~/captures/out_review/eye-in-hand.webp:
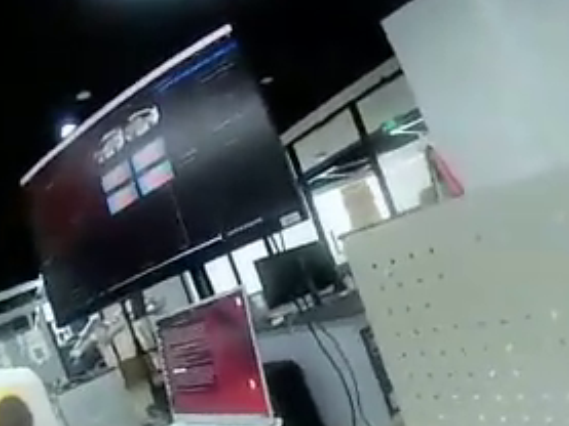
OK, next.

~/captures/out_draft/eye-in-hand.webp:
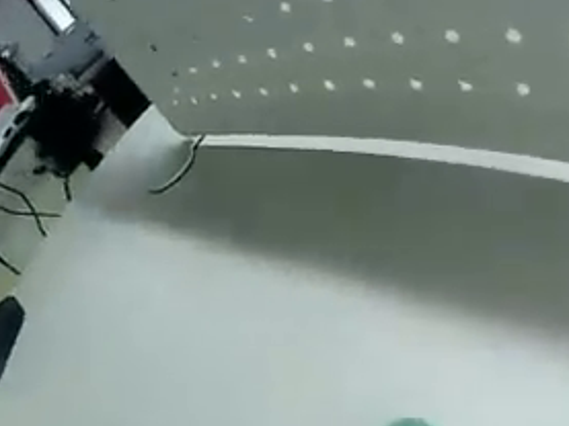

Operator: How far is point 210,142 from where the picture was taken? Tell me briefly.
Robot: Roughly 0.37 metres.
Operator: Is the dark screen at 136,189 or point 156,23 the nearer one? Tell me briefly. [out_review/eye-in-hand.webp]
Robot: That's the dark screen at 136,189.
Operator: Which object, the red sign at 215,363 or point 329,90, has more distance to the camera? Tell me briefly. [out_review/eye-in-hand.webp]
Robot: Point 329,90, I'd say.
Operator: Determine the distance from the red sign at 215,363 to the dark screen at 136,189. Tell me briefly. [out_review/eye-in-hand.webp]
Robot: I get 0.35 metres.
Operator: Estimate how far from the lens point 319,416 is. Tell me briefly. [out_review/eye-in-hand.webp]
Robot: It's roughly 2.58 metres from the lens.
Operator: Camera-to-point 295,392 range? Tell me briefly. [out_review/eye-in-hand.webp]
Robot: It's about 2.57 metres away.
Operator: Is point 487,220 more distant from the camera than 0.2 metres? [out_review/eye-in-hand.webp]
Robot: Yes
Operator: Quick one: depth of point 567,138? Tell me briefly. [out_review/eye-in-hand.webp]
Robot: Close to 2.26 metres.
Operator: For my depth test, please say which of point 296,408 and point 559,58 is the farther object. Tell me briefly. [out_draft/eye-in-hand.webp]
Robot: Point 296,408 is farther.
